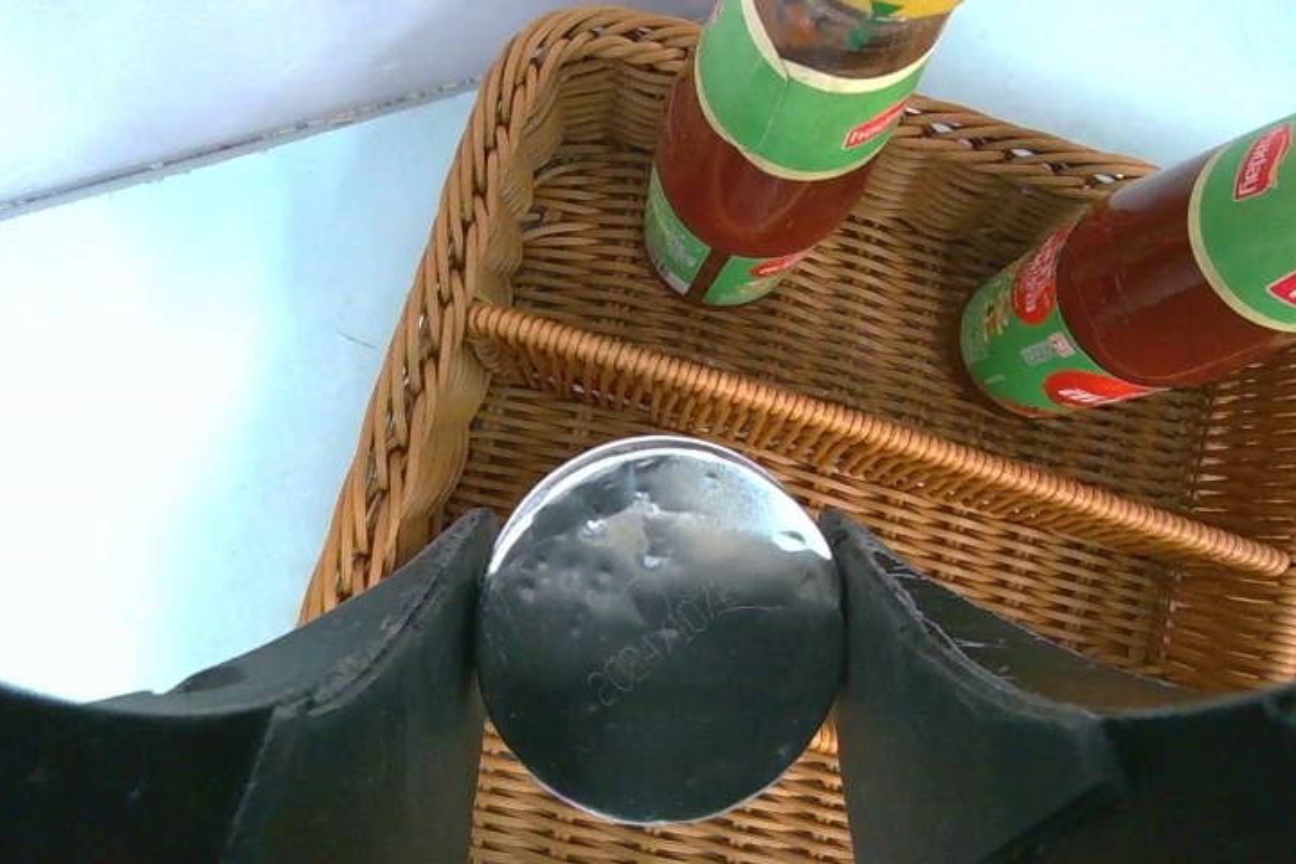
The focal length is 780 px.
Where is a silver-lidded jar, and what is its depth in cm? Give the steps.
Pixel: (659, 612)
Opposite edges: (525, 764), (791, 498)
Size in pixels = √((791 - 525)² + (764 - 498)²) = 376 px
Physical size ≈ 5.4 cm
Distance from the camera = focal length · physical size / size in pixels = 780 · 5.4 / 376 = 11.2 cm
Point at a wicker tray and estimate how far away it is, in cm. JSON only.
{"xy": [1125, 521], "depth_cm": 22.6}
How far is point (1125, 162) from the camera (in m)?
0.236
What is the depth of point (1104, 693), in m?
0.063
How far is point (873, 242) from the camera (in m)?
0.284
